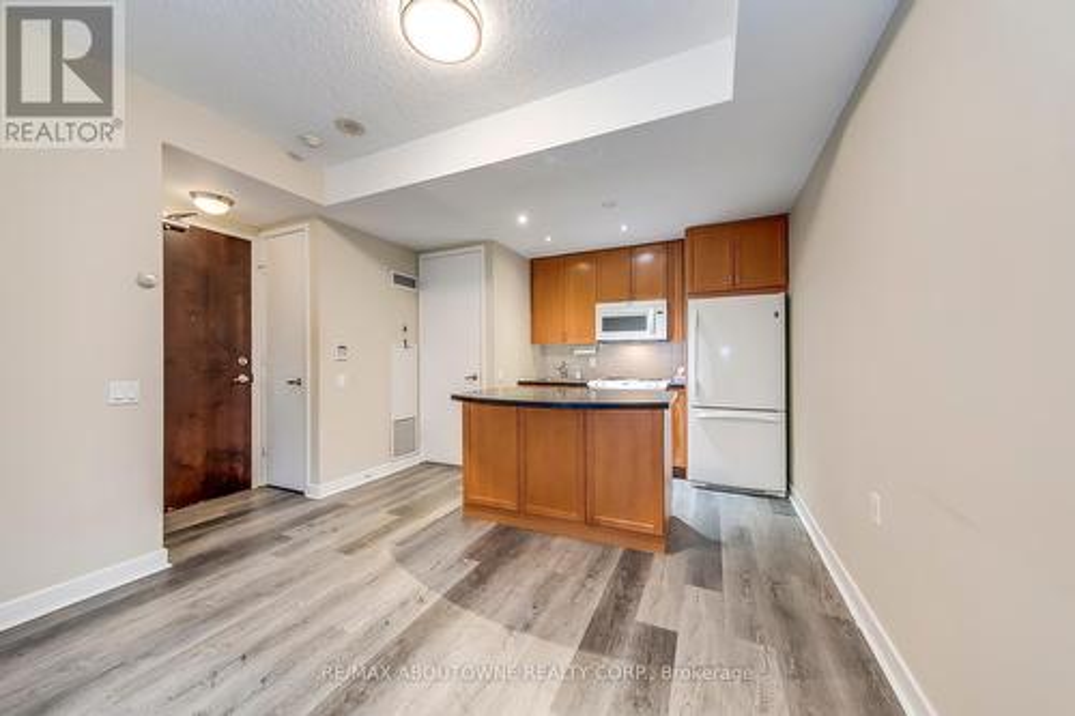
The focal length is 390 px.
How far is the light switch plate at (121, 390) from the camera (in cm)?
209.6
